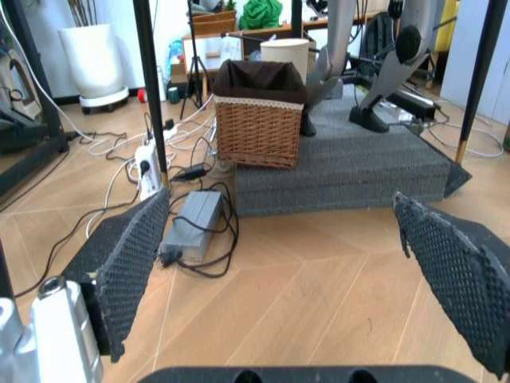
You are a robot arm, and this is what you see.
how long is the thing, the wicker basket seen at (x=257, y=129)

That's around 10.8in.

What distance is the wicker basket seen at (x=257, y=129) from the camera at?

About 34.7in.

